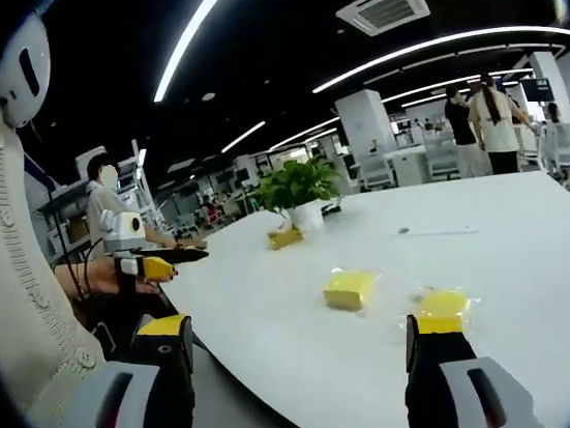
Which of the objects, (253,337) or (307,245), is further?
(307,245)

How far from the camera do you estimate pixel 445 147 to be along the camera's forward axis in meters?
2.352

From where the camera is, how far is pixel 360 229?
30.81 inches

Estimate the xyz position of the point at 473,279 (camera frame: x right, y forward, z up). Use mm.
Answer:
(363, 291, -124)

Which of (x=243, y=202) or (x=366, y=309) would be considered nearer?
(x=366, y=309)

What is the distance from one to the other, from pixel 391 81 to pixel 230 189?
5.598 meters

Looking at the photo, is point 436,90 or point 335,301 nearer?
point 335,301

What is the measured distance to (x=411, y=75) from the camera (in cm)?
433.1

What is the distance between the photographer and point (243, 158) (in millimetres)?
6019

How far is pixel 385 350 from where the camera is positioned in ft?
0.855

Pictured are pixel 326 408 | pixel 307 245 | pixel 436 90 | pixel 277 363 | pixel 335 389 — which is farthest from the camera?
pixel 436 90

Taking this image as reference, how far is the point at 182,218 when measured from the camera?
576.8cm

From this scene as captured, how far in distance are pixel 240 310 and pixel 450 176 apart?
3230 mm

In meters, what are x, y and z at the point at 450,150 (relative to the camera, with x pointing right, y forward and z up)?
(2.257, 2.284, 0.905)

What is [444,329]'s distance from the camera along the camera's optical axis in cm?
7.0

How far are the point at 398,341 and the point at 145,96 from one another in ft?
11.693

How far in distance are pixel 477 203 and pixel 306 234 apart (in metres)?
0.718

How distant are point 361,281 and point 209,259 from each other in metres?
0.949

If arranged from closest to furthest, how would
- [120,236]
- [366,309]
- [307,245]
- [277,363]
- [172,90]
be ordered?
[120,236]
[277,363]
[366,309]
[307,245]
[172,90]

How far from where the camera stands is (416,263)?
0.436 m

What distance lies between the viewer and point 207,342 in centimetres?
43.3

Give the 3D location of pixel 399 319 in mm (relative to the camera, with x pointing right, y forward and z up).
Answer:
(197, 308, -183)

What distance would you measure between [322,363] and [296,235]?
641mm
